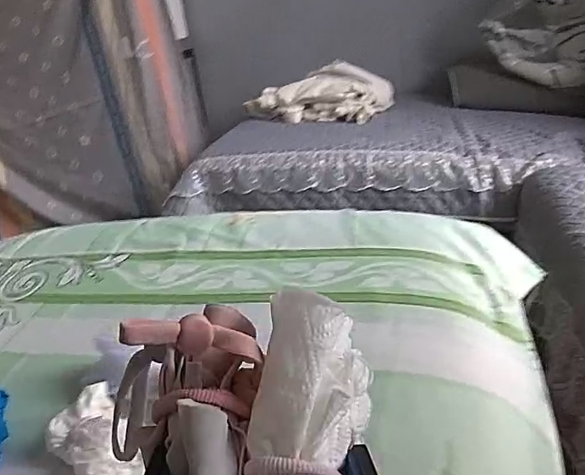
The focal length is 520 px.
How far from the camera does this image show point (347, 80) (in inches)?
70.91

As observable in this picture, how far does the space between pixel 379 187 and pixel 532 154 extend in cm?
44.2

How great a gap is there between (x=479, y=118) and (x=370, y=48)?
649 millimetres

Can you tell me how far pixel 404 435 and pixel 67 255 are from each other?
50.7cm

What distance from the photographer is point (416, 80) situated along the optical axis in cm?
212.2

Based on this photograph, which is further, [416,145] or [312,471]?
[416,145]

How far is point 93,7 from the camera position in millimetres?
1747

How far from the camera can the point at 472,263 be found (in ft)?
1.736

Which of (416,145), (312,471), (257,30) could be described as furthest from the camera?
(257,30)

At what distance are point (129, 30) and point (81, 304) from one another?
1546 millimetres

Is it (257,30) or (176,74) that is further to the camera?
(257,30)

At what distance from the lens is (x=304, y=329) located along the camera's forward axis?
4.61 inches

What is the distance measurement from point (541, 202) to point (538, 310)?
0.864 ft

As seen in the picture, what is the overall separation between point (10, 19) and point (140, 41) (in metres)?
0.631

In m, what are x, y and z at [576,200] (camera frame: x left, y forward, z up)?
(-0.587, 0.969, 0.098)

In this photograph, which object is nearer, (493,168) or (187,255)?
(187,255)

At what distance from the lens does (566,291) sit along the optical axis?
808mm

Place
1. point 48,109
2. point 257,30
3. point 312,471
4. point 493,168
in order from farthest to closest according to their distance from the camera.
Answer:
point 257,30, point 48,109, point 493,168, point 312,471

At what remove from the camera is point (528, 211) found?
114.6 centimetres

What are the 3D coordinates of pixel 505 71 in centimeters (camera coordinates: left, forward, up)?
(-82.3, 183.9, 66.9)

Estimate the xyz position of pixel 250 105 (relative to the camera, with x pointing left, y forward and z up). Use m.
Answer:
(0.150, 1.885, 0.492)

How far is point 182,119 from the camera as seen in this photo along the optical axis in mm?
2002

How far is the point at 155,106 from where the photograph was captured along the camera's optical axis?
1885 mm
